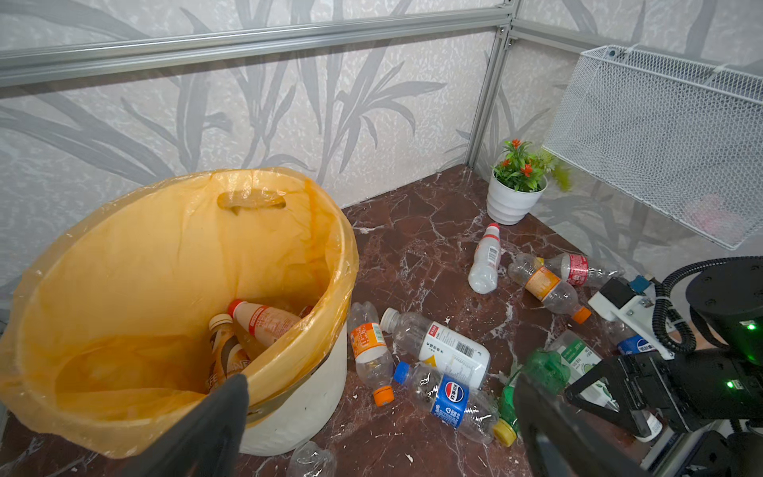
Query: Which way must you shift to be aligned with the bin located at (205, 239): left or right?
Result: left
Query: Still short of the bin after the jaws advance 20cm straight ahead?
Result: yes
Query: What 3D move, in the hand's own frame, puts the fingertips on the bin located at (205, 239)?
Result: 23.6cm left, then 7.8cm down, then 25.9cm forward
